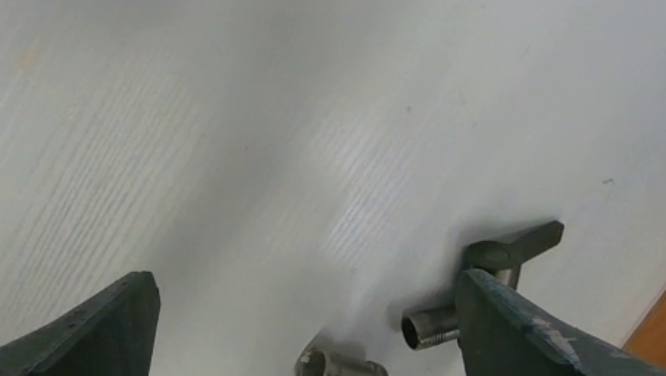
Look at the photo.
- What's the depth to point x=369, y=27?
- 274mm
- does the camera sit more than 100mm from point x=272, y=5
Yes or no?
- Yes
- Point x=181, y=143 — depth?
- 254mm
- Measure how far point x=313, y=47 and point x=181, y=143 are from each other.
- 67mm
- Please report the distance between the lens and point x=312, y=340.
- 330mm
